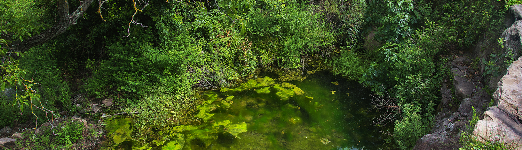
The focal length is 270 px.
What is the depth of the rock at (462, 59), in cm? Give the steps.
Opposite edges: (452, 60), (471, 62)
Actual span ≈ 30.4 cm
Span in pixels = sqrt((471 - 452)^2 + (62 - 60)^2) = 19 px
Distance = focal length * actual span / span in pixels = 270 * 30.4 / 19 = 432.0 cm
